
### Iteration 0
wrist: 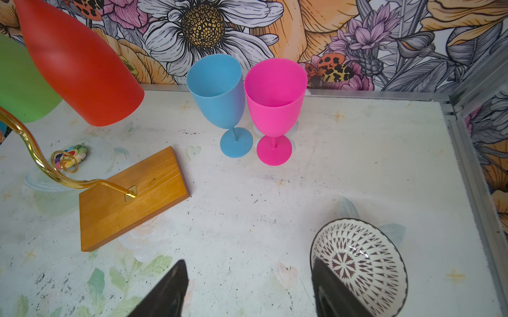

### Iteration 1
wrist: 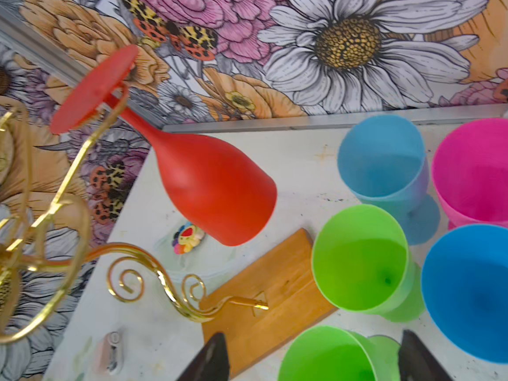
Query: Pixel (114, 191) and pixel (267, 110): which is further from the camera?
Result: pixel (114, 191)
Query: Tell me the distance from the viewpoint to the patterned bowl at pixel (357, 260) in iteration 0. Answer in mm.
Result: 267 mm
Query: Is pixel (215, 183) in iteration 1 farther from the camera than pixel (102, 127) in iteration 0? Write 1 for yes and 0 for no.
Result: 0
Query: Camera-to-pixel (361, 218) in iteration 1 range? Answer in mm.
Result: 257 mm
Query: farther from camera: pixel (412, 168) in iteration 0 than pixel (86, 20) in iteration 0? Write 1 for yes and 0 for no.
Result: 0
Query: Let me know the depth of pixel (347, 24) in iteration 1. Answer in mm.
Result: 358 mm
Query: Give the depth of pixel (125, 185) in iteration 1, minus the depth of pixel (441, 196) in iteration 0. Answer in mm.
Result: 569 mm
